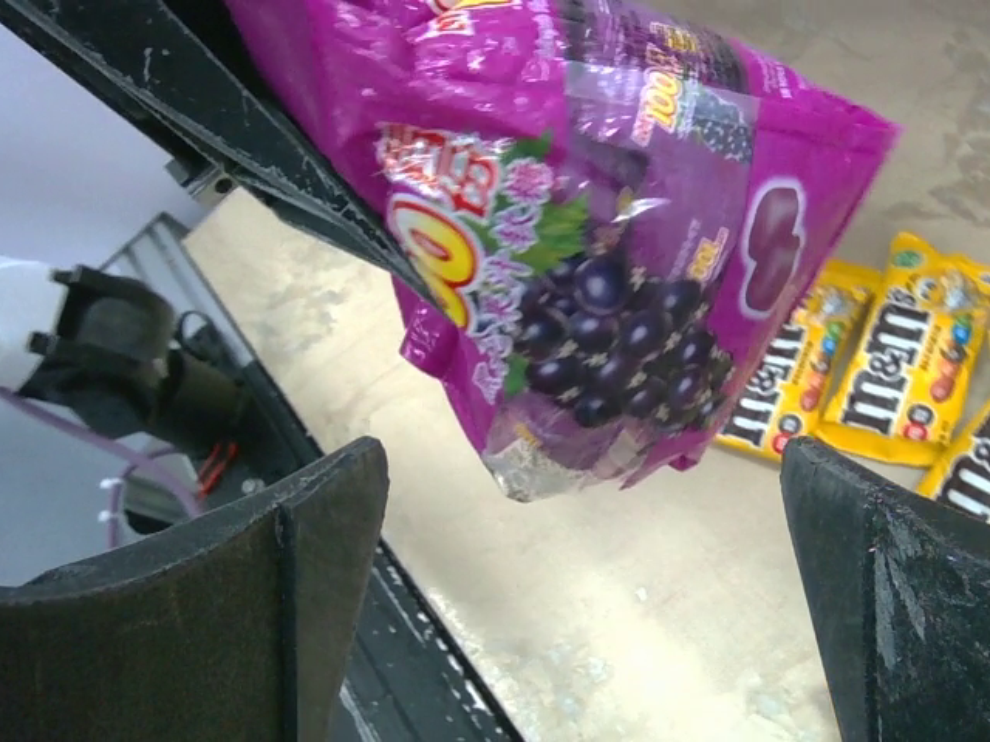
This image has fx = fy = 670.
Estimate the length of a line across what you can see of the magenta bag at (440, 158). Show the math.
True size ≈ 15.3 cm
Opposite edges: (249, 47), (764, 346)
Size in pixels = sqrt((764 - 249)^2 + (346 - 47)^2) = 596 px
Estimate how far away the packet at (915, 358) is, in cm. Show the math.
True size ≈ 5.6 cm
Opposite edges: (861, 336), (968, 379)
Size in pixels = sqrt((968 - 861)^2 + (379 - 336)^2) = 115 px
Distance = focal length * true size / size in pixels = 670 * 5.6 / 115 = 32.6 cm
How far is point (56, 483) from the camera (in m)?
0.56
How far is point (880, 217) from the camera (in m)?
0.41
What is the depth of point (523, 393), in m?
0.18
